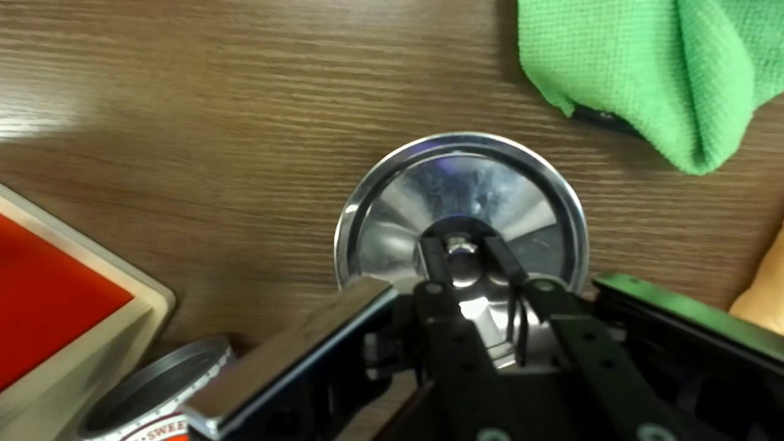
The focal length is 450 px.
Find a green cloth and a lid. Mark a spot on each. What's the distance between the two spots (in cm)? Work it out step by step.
Green cloth: at (670, 63), depth ≈ 15.6 cm
Lid: at (463, 173), depth ≈ 17.5 cm
Difference across the image ≈ 7.8 cm
Depth difference = 17.5 - 15.6 = 1.9 cm
Straight-line distance = √(difference across the image² + depth difference²) = √(7.8² + 1.9²) = 8.0 cm
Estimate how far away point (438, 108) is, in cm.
18.8
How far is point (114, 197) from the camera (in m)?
0.210
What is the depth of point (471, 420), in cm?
7.1
